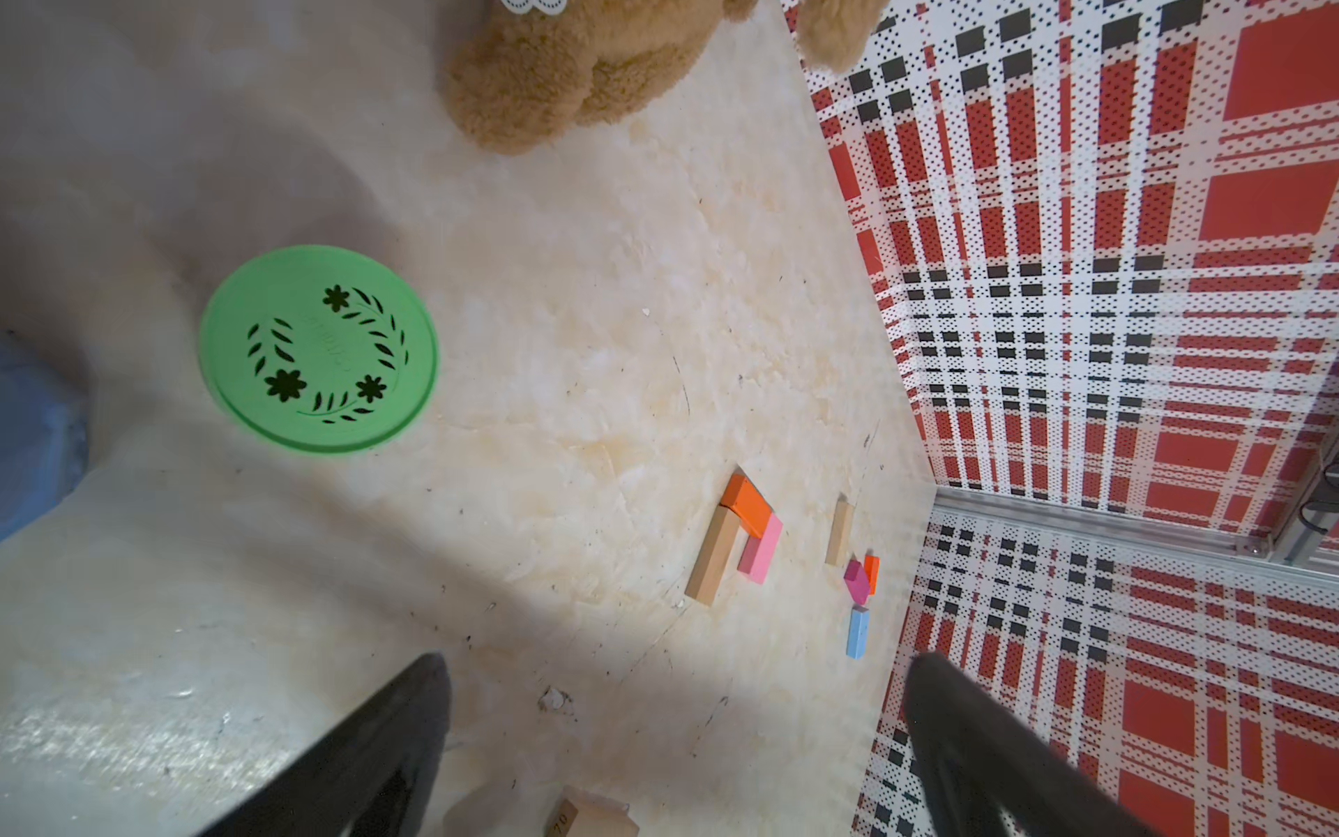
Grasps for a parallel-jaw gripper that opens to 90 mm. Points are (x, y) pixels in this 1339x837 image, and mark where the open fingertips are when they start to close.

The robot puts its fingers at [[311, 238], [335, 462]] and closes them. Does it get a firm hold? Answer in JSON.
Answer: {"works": true}

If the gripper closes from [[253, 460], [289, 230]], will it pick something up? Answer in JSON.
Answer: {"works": true}

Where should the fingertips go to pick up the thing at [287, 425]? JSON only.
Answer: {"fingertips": [[305, 227], [333, 472]]}

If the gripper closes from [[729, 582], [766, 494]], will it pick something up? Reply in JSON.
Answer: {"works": true}

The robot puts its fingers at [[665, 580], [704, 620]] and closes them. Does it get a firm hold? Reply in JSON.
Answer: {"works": false, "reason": "slips"}

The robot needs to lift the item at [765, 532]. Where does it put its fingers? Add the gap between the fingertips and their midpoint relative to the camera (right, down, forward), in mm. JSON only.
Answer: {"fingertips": [[732, 583], [758, 486]], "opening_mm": 88, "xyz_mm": [65, 105, 443]}

